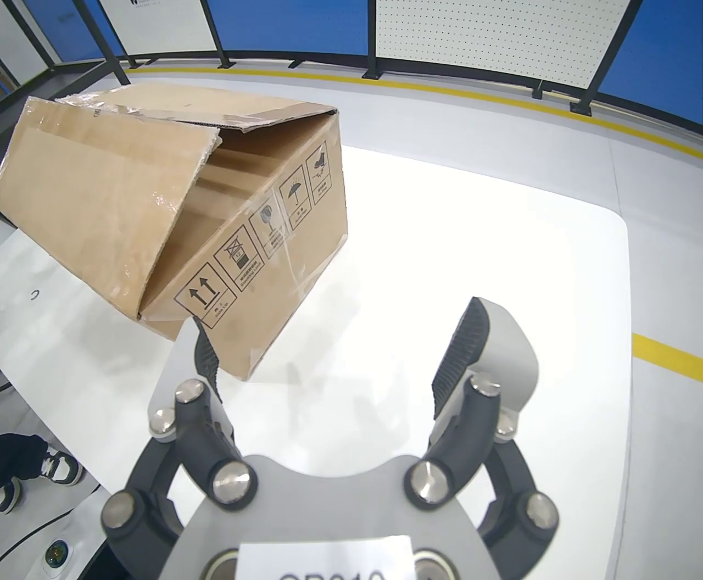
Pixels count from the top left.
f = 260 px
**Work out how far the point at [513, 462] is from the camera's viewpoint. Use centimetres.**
About 7 cm from the camera.

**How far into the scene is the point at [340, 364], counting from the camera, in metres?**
Somewhere near 0.29 m.

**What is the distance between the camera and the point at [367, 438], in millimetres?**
Roughly 254 mm from the viewpoint.

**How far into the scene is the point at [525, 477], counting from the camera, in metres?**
Approximately 0.07 m.

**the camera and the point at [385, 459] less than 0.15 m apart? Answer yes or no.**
no

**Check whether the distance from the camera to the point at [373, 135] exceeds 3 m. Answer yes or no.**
no

